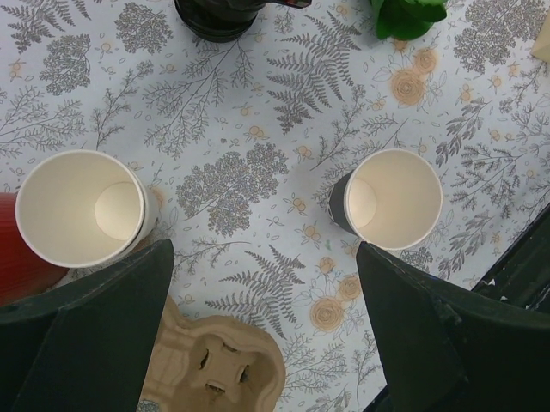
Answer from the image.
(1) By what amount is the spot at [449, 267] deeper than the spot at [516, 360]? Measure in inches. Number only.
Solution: 14.0
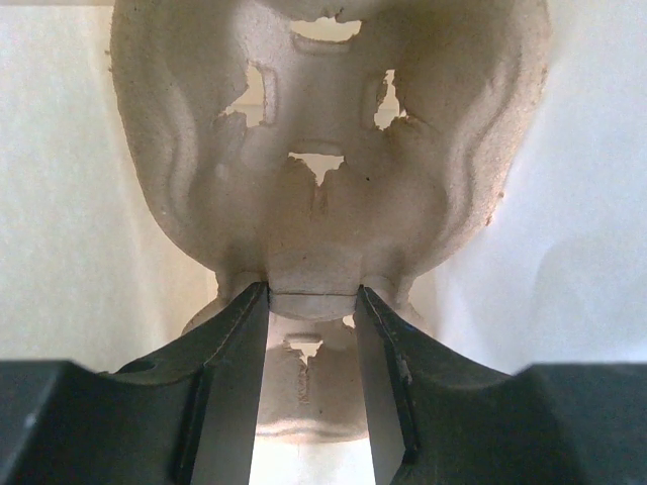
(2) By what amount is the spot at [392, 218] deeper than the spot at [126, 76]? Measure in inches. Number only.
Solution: 1.8
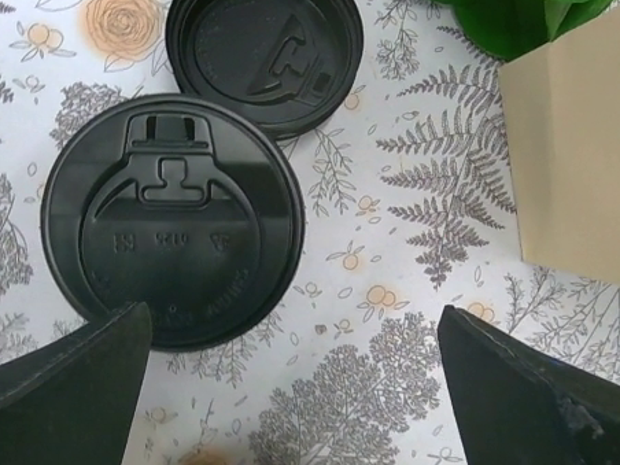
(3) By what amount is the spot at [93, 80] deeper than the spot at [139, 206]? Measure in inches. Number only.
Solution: 4.2
